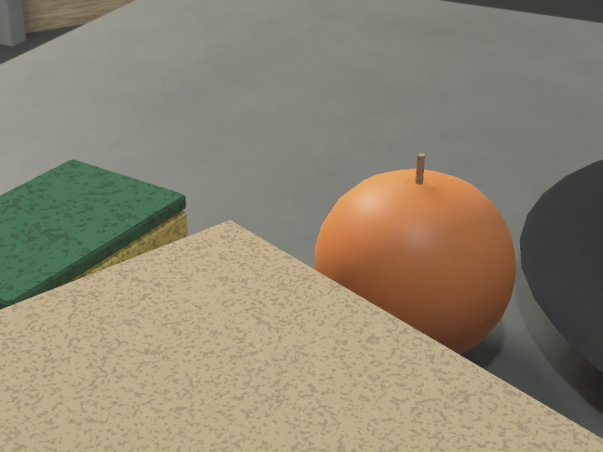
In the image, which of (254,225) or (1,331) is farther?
(254,225)

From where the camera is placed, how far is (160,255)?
0.350 meters

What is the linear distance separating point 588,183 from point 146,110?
238 millimetres

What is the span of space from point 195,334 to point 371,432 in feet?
0.213

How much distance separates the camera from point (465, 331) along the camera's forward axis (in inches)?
13.69

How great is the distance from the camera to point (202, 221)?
1.524ft

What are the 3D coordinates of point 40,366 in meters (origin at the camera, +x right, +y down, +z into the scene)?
(-0.072, 0.039, 0.297)

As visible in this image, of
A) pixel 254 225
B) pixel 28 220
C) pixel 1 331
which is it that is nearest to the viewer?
pixel 1 331

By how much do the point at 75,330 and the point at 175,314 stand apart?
2.9 centimetres

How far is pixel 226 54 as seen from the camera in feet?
2.137

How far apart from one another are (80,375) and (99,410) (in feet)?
0.055

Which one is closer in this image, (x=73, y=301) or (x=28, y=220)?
(x=73, y=301)

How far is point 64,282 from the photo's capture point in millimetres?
357

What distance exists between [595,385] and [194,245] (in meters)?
0.143

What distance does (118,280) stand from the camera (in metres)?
0.337

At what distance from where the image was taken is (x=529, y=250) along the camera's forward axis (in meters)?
0.406

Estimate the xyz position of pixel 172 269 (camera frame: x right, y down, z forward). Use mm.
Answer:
(-41, 14, 343)

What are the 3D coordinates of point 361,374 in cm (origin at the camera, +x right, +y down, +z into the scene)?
(1.6, 4.1, 29.4)

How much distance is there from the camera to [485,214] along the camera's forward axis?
351 mm

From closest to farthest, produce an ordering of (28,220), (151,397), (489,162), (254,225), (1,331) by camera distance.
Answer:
(151,397)
(1,331)
(28,220)
(254,225)
(489,162)

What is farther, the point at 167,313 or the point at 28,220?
the point at 28,220

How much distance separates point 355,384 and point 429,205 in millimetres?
78

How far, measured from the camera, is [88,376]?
11.54 inches
